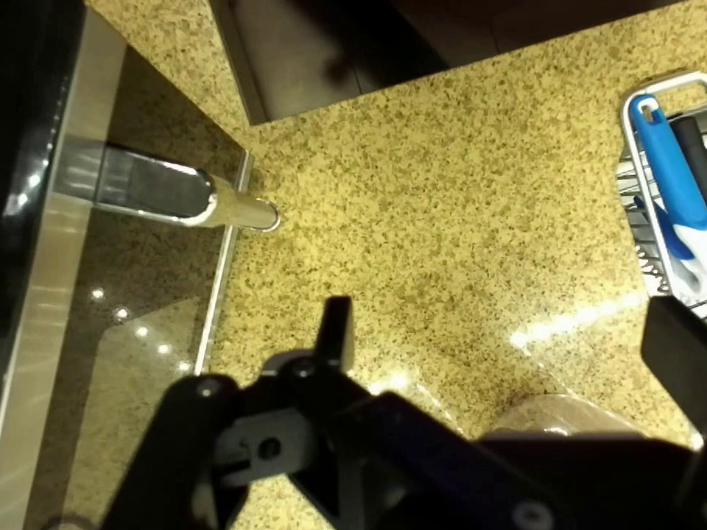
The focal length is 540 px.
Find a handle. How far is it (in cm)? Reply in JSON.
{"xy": [688, 212], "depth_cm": 43.4}
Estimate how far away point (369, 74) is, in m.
1.283
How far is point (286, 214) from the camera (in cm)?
43.2
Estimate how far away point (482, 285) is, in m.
0.452
